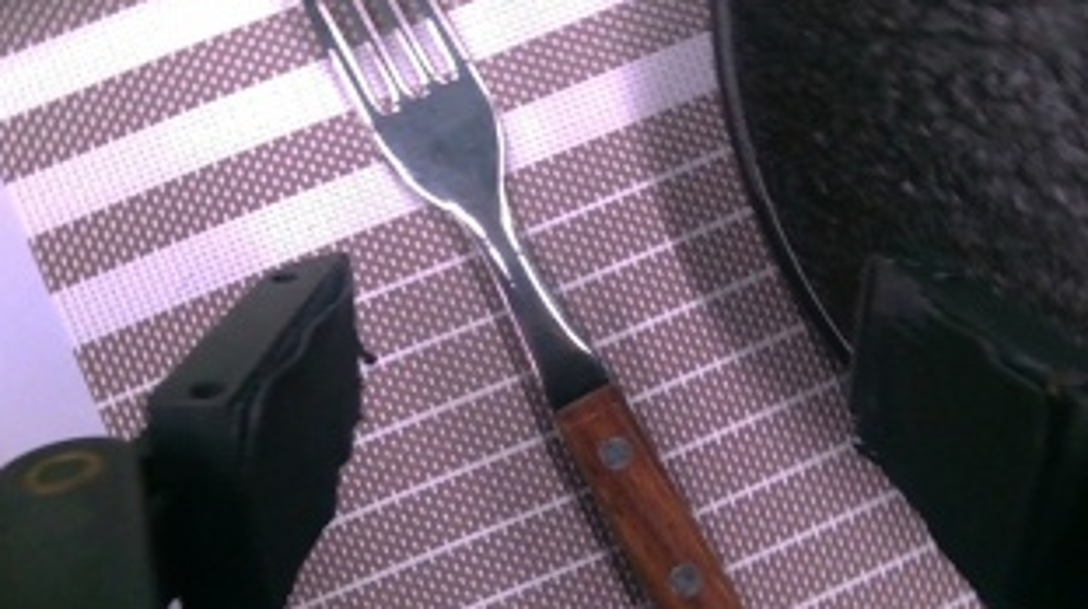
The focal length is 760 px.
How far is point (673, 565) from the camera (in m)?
0.140
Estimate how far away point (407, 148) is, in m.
0.147
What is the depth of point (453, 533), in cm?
14.8
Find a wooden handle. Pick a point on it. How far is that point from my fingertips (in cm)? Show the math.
Where the fingertips would meet: pixel (597, 299), depth ≈ 11.2 cm
Wooden handle: pixel (645, 509), depth ≈ 14.0 cm
Forward = object depth − fingertip depth = 14.0 − 11.2 = 2.8 cm
Right of the fingertips ≈ 1.1 cm
Down from the fingertips ≈ 4.0 cm
Total distance = √(forward² + right² + down²) = √(2.8² + 1.1² + 4.0²) = 5.0 cm
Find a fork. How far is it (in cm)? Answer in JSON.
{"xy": [400, 61], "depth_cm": 14.8}
